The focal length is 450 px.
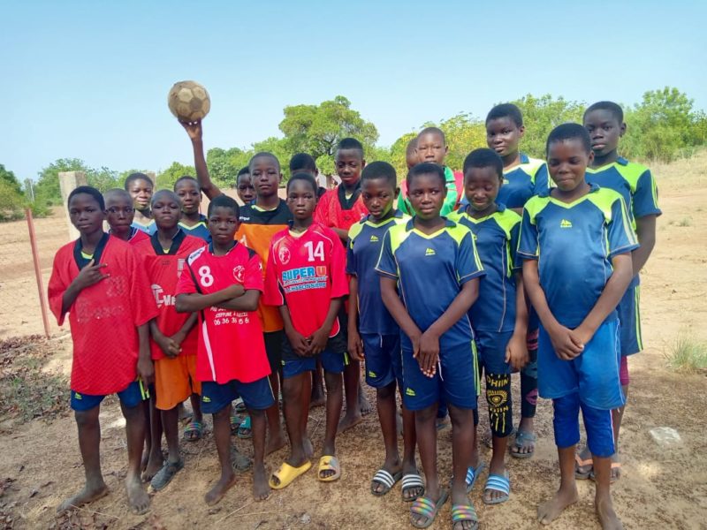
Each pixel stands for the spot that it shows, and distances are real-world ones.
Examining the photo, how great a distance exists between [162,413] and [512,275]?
103 inches

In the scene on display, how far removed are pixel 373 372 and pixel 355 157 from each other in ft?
5.25

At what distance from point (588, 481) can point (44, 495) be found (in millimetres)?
3652

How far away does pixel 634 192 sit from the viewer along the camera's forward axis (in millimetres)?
2678

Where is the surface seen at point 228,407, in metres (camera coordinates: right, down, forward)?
(-0.83, 0.95, 3.00)

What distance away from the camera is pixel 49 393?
475cm

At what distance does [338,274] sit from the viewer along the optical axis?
300 centimetres

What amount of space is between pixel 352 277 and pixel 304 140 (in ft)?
95.3

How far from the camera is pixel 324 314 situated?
9.99 feet

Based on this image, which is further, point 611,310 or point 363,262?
point 363,262

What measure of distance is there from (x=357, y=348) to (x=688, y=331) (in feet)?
14.8

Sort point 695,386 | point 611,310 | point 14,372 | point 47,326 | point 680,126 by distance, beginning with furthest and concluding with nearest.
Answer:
point 680,126, point 47,326, point 14,372, point 695,386, point 611,310

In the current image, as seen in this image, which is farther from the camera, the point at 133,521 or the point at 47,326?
the point at 47,326

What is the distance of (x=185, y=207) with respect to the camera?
361 centimetres

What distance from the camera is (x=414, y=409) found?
8.46 feet

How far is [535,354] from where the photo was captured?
3.05m

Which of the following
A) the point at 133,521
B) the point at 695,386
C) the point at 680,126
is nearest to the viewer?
the point at 133,521

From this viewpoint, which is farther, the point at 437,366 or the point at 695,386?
the point at 695,386

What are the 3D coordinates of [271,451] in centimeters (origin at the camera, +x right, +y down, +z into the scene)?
(-63, 143, 347)

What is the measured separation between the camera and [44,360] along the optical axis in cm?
571

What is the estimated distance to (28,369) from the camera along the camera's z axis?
5.41 meters

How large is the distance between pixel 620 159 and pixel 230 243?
8.14 feet

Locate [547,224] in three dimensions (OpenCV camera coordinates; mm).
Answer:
(1034, -214, 2414)
